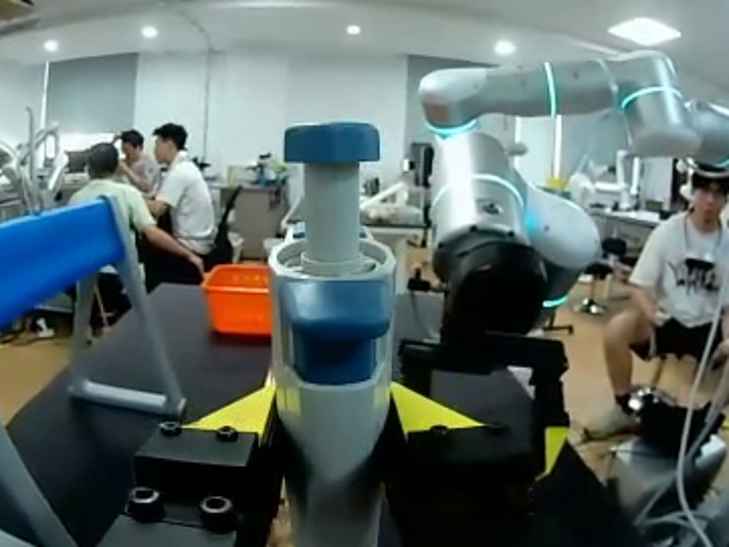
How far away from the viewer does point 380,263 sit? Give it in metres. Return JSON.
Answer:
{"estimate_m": 0.09}
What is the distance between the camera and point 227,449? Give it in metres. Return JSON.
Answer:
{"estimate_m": 0.07}
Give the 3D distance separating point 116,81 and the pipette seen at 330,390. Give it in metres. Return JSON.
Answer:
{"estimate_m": 6.43}
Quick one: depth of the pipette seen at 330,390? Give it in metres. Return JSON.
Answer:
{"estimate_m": 0.08}
